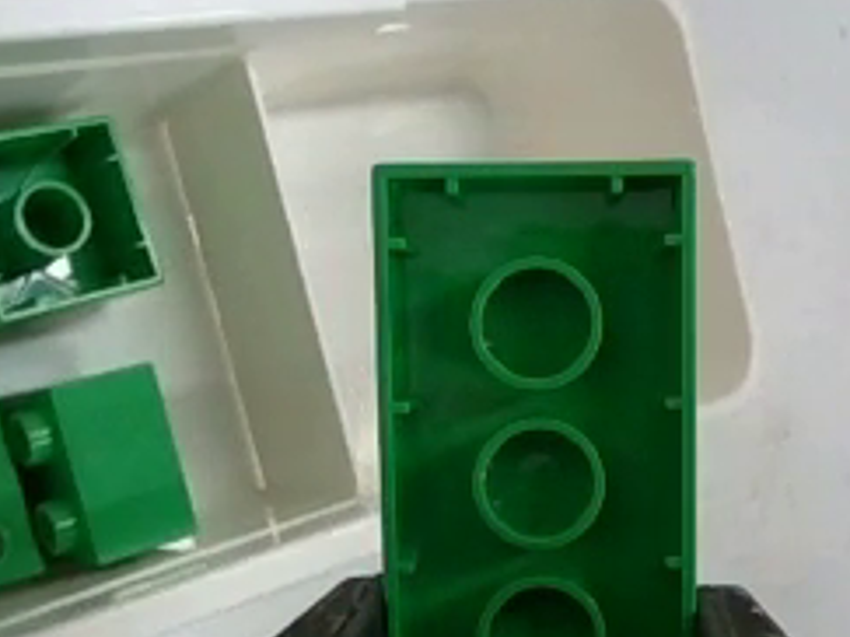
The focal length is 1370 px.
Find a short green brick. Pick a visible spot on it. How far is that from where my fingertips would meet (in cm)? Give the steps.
Where the fingertips would meet: at (565, 613), depth ≈ 14.9 cm
Short green brick: at (96, 446), depth ≈ 23.2 cm
Forward = object depth - fingertip depth = 23.2 - 14.9 = 8.3 cm
Right of the fingertips ≈ -8.3 cm
Down from the fingertips ≈ -1.9 cm
Straight-line distance = sqrt(forward^2 + right^2 + down^2) = sqrt(8.3^2 + (-8.3)^2 + (-1.9)^2) = 11.9 cm
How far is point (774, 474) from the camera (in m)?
0.407
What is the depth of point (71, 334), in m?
0.261
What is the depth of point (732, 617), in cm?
13.1
